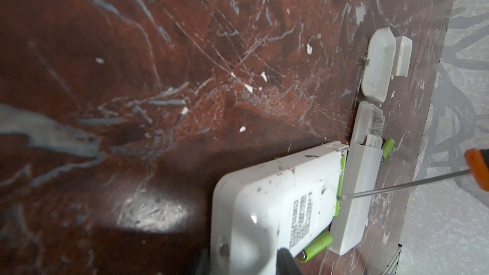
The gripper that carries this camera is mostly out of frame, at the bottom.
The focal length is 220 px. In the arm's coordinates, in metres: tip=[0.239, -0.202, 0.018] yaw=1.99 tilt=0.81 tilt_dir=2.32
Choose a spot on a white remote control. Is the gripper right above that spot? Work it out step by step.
White remote control: at (268, 212)
Spot straight below the gripper: (239, 263)
Offset right in the image ≈ 0.009 m
Offset up in the image ≈ 0.021 m
Image right, in the arm's axes = (cos(yaw), sin(yaw)) = (cos(1.99), sin(1.99)) = (-0.407, 0.913)
Image up, in the arm's axes = (-sin(yaw), cos(yaw)) = (-0.913, -0.407)
Move = offset right × image right + offset up × image up = 0.009 × (-0.407, 0.913) + 0.021 × (-0.913, -0.407) = (-0.023, 0.000) m
New position = tip + move = (0.239, -0.202) + (-0.023, 0.000) = (0.216, -0.202) m
Distance to move = √((-0.023)² + 0.000²) = 0.023 m
Lined up (within 0.02 m)? 0.023 ≥ 0.02, so no
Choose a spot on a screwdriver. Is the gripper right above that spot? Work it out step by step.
Screwdriver: at (484, 171)
Spot straight below the gripper: (239, 263)
Offset right in the image ≈ 0.092 m
Offset up in the image ≈ 0.031 m
Image right, in the arm's axes = (cos(yaw), sin(yaw)) = (cos(1.99), sin(1.99)) = (-0.407, 0.913)
Image up, in the arm's axes = (-sin(yaw), cos(yaw)) = (-0.913, -0.407)
Move = offset right × image right + offset up × image up = 0.092 × (-0.407, 0.913) + 0.031 × (-0.913, -0.407) = (-0.066, 0.071) m
New position = tip + move = (0.239, -0.202) + (-0.066, 0.071) = (0.173, -0.131) m
Distance to move = √((-0.066)² + 0.071²) = 0.097 m
Lined up (within 0.02 m)? 0.097 ≥ 0.02, so no
